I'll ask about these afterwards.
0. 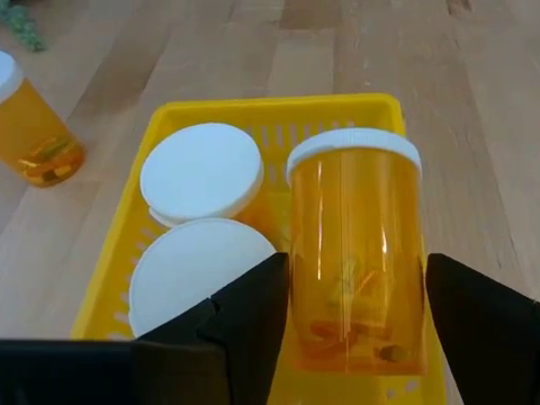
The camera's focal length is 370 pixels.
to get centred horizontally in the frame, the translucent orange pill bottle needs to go left.
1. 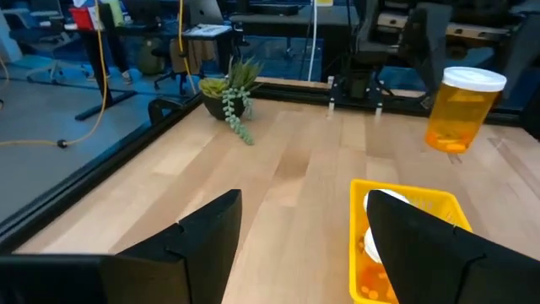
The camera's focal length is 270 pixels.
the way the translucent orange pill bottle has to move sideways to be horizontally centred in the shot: left.
